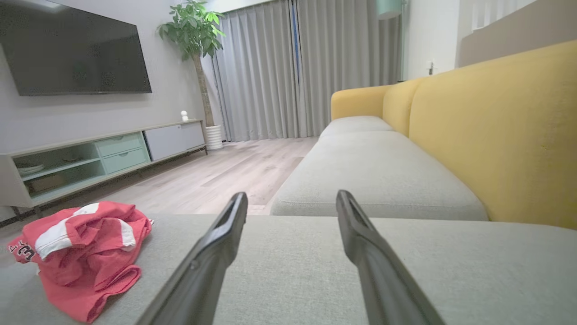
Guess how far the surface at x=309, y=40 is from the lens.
Around 3.24 m.
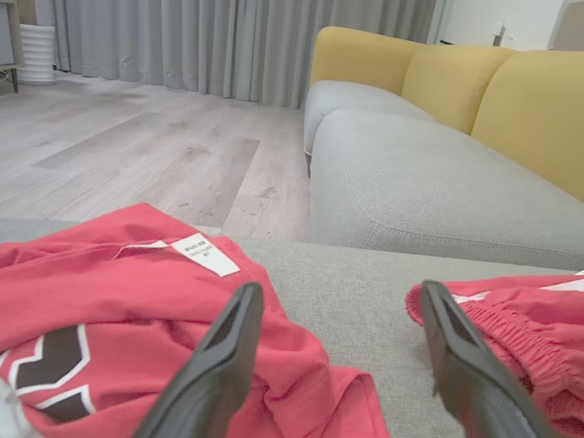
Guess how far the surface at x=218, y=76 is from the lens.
Around 3.50 m.
